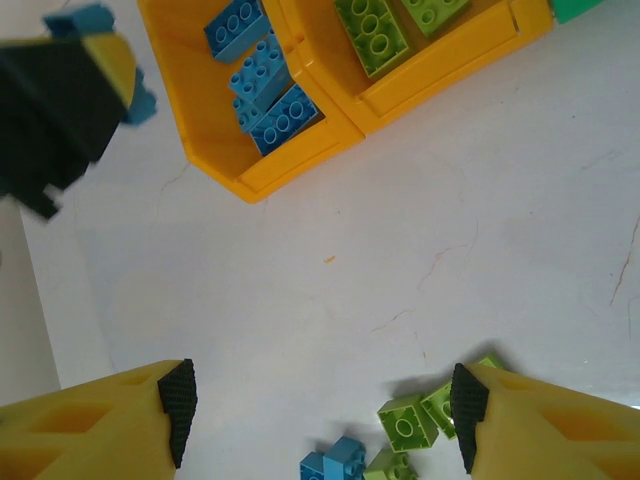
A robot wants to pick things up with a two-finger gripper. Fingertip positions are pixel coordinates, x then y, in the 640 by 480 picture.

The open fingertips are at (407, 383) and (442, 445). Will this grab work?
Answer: Yes

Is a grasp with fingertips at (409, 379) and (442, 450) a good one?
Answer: Yes

